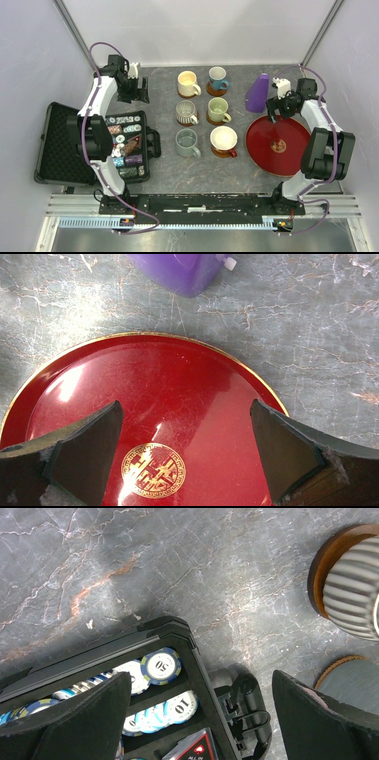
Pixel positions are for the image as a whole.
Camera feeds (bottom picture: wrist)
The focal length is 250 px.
Question: For the ridged coaster at (330, 668), what's the left/right correction for the gripper, in centimeters?
Answer: Should be 17.3 centimetres to the right.

Question: With 6 centimetres more along my pointing direction, would I still be short of the grey-blue cup at (375, 691)?
Answer: No.

Question: Work out how far the gripper fingertips are from the brown coaster at (322, 565). (in centimeters)
Answer: Close to 19.8 centimetres.

Question: State whether the grey-blue cup at (375, 691) appears left or right of the gripper.
Answer: From what I can see, right.

Question: The ridged coaster at (330, 668) — how far ahead of the fingertips along the approach axis, in centimeters?
Answer: Around 10.1 centimetres forward.

